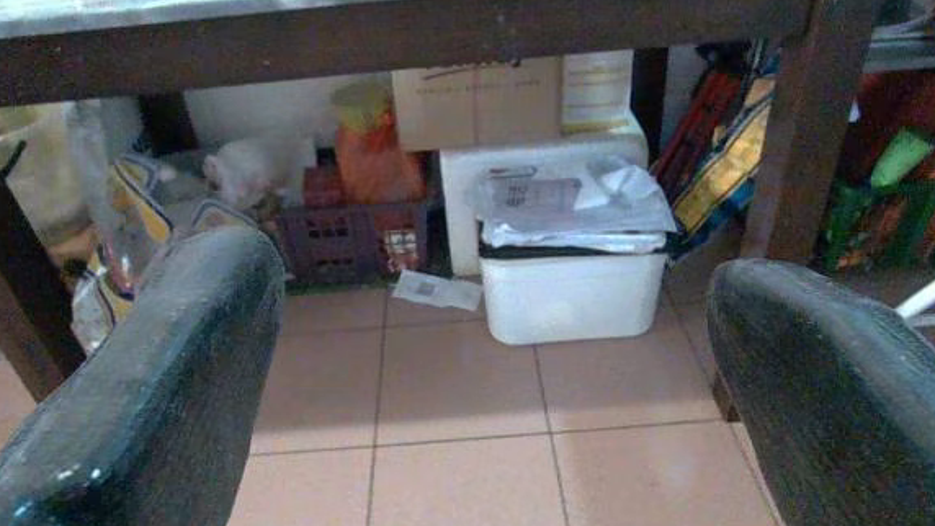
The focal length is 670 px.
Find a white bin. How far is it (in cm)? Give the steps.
Location: (589, 296)
Opposite edges: (486, 300), (658, 297)
Size in the image = sqrt((658 - 486)^2 + (300 - 297)^2) = 172 px
Actual size: about 28.6 cm
Distance from the camera = focal length * actual size / size in the image = 670 * 28.6 / 172 = 111.4 cm
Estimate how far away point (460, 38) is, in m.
0.654
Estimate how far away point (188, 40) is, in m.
0.650
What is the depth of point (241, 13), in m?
0.633
